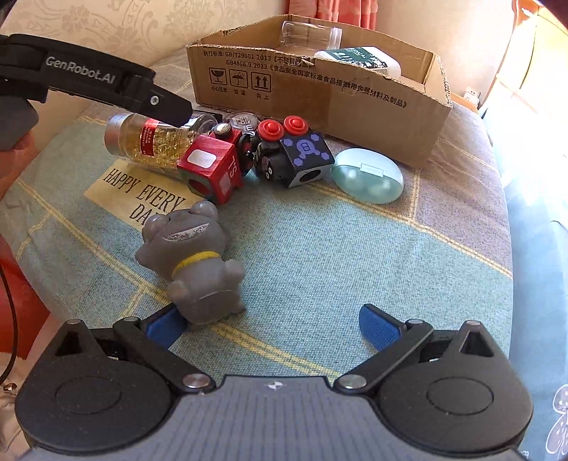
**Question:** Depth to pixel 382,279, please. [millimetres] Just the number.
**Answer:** 164

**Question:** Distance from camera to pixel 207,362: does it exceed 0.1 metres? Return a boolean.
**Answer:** True

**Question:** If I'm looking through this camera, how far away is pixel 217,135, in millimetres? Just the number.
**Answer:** 159

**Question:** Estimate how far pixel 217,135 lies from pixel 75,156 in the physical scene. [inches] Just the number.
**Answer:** 8.2

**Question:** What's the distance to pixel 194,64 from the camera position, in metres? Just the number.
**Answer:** 0.216

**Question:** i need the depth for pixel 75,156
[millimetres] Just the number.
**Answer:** 229

